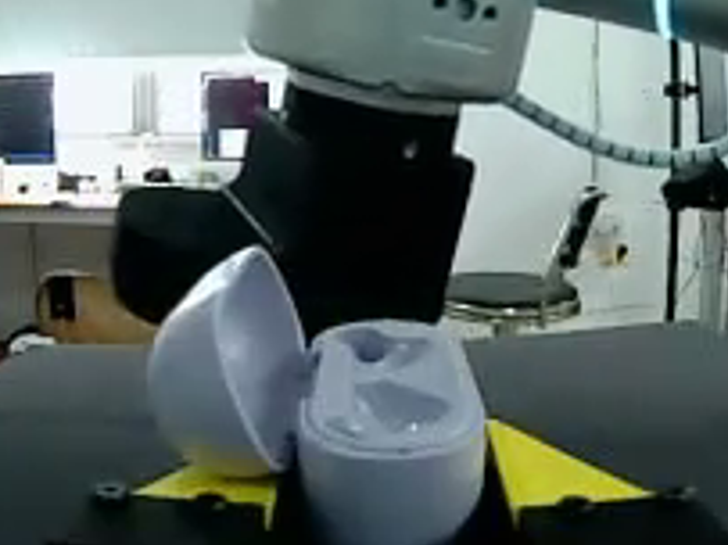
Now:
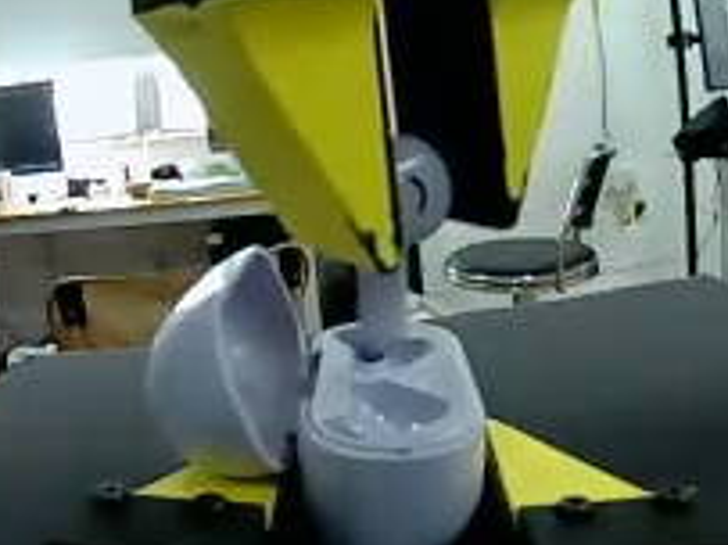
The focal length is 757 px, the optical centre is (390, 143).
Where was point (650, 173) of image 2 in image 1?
[636, 219]
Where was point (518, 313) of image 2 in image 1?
[500, 343]
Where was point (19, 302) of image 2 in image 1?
[0, 291]
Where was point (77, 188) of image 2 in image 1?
[68, 182]
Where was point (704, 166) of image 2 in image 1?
[690, 216]
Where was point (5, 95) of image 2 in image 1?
[4, 83]
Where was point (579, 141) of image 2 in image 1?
[570, 181]
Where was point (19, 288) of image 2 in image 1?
[1, 277]
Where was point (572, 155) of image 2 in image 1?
[563, 195]
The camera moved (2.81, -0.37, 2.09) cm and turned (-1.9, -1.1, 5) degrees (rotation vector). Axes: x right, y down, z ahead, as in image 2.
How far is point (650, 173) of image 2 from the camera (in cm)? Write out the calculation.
Same point in image 1: (636, 219)
Lens distortion: too large to triangulate
Estimated depth ≈ 295.6 cm
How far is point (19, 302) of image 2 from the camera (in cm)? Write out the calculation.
Same point in image 1: (0, 291)
Lens distortion: too large to triangulate
Estimated depth ≈ 252.3 cm
